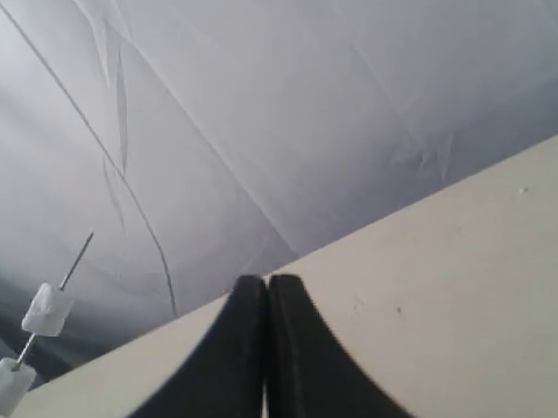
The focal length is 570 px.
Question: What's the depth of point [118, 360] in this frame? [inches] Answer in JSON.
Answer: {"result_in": 32}

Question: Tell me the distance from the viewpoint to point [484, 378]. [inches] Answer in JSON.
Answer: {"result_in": 17}

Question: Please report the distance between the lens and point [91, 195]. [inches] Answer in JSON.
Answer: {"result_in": 34}

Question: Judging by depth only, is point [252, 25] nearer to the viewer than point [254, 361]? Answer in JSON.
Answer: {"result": false}

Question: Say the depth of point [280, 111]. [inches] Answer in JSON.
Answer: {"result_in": 30}

